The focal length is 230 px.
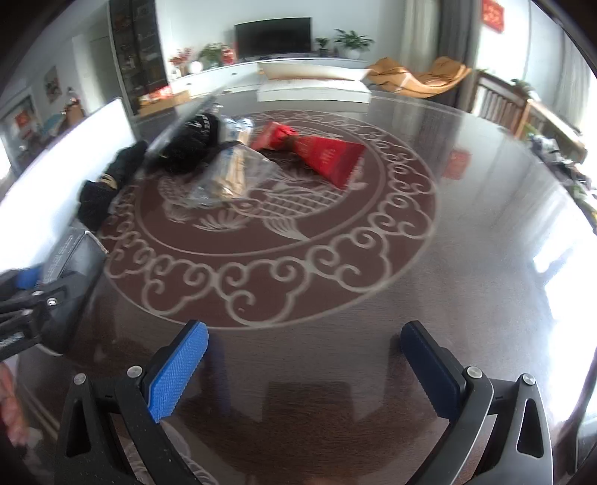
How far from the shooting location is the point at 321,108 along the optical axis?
294mm

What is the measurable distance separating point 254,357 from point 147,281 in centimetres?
8.8

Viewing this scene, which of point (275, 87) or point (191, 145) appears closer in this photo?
point (191, 145)

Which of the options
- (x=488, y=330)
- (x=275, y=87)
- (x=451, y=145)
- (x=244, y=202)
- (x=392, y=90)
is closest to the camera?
(x=488, y=330)

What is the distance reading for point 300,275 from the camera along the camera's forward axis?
12.5cm

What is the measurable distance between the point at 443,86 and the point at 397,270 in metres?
2.089

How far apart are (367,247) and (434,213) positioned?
70 millimetres

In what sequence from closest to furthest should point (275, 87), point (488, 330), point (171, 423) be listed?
1. point (171, 423)
2. point (488, 330)
3. point (275, 87)

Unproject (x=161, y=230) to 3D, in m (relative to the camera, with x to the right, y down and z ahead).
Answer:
(-0.107, -0.019, 0.150)

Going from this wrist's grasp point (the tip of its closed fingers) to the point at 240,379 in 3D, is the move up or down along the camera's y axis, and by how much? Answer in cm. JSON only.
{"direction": "down", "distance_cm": 2.1}

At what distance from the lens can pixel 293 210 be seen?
0.511 feet

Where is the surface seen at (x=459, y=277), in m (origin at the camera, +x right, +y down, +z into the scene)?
(0.099, 0.014, 0.120)

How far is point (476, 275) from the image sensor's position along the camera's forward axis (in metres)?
0.120

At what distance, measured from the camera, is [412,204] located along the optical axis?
0.160 metres

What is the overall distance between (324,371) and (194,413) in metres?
0.066

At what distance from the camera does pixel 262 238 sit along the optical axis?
14.2 cm

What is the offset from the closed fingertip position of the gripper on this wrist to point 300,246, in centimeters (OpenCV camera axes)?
(-0.2, -4.2, 0.8)

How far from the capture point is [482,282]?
0.116m

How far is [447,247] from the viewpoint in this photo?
0.134 m

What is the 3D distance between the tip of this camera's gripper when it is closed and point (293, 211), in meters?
0.072

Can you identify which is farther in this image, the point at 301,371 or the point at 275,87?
the point at 275,87

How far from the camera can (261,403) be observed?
86 millimetres

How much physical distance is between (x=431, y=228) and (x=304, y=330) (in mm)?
113

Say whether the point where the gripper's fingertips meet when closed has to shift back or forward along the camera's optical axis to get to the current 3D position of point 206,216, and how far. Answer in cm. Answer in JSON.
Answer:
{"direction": "forward", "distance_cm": 2.7}

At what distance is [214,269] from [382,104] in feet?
1.274

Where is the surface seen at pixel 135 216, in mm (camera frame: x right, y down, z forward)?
(-149, -35, 164)
